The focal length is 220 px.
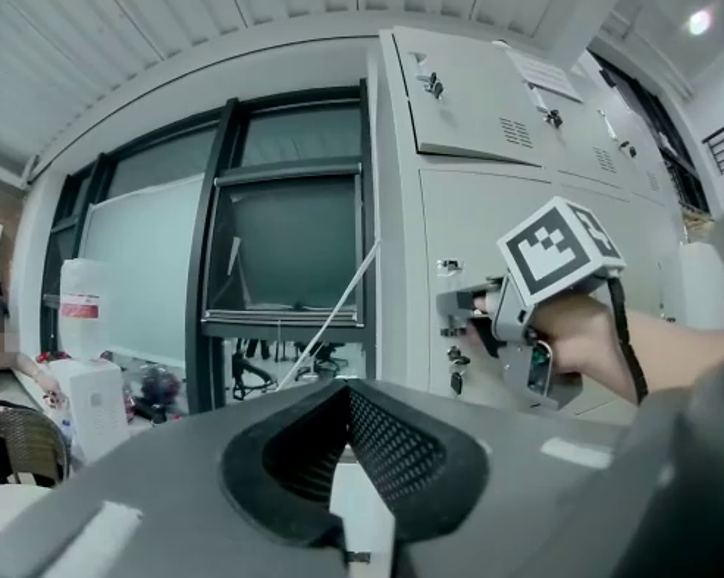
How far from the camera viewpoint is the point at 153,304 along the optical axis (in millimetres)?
1104

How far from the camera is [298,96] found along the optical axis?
1188 millimetres

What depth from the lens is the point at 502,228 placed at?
1.015 feet

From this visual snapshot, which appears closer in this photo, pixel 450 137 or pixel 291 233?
pixel 450 137

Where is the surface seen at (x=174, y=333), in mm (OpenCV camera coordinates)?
(-1130, 286, 1081)

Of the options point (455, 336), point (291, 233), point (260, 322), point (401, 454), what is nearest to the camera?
point (401, 454)

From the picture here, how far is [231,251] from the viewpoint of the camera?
3.890 ft

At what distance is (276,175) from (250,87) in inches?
32.05

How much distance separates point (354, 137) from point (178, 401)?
223.3cm

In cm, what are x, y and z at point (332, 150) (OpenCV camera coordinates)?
(-18.2, -88.6, 125.5)

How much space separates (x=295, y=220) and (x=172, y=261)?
85.9cm

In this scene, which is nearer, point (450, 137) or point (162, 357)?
point (450, 137)

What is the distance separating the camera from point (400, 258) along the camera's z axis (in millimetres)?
343

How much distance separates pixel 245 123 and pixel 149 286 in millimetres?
1356

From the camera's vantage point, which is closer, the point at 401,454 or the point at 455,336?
the point at 401,454

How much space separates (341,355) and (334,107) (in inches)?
64.56

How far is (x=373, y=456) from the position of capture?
0.087 meters

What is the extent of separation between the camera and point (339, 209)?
45.96 inches

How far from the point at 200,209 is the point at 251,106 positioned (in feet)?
2.964

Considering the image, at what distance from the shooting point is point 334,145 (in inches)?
49.46

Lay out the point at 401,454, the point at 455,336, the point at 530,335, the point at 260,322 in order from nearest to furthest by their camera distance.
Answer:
the point at 401,454, the point at 530,335, the point at 455,336, the point at 260,322

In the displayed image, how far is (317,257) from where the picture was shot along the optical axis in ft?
3.841

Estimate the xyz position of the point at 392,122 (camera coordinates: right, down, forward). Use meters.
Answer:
(0.059, -0.302, 0.341)
